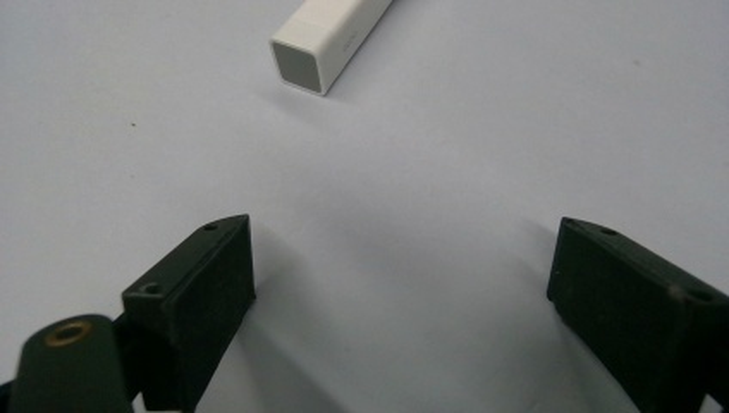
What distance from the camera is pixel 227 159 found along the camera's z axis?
122mm

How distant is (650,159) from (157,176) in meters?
0.160

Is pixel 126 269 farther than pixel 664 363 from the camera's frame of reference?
Yes

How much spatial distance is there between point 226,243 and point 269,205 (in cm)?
4.1

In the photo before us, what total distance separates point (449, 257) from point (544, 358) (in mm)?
34

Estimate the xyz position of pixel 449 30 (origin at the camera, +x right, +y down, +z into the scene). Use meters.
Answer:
(0.035, -0.072, 0.153)

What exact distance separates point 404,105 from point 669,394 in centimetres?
10.4

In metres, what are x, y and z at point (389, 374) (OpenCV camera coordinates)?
(0.006, 0.041, 0.091)

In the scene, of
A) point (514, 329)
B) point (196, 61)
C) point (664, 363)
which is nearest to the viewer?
point (664, 363)

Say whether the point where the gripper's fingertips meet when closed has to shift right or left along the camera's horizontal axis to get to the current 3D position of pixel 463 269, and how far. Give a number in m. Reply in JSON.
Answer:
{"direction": "right", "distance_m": 0.019}

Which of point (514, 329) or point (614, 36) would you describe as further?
point (614, 36)

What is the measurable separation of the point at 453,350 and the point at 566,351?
28 mm

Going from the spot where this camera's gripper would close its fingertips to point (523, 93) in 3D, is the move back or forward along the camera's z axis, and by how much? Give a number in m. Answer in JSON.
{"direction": "forward", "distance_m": 0.023}

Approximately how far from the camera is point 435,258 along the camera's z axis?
10.5 centimetres

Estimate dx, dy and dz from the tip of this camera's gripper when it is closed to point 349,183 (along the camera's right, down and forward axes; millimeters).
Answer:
(-13, -14, 5)

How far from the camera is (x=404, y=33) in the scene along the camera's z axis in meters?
0.152

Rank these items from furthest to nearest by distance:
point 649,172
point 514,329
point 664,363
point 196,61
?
point 196,61
point 649,172
point 514,329
point 664,363

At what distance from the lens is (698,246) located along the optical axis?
10.6cm

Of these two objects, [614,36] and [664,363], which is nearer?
[664,363]

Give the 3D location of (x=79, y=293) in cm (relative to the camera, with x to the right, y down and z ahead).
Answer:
(-7.8, 2.4, 10.1)

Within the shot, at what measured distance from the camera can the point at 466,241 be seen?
0.108 meters

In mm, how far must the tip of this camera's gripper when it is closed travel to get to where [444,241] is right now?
16

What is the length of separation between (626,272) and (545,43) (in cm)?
11.6

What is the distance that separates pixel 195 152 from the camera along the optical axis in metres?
0.124

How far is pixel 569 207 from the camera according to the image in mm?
113

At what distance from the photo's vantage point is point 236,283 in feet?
0.255

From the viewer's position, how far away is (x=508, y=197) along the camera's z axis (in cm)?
11.4
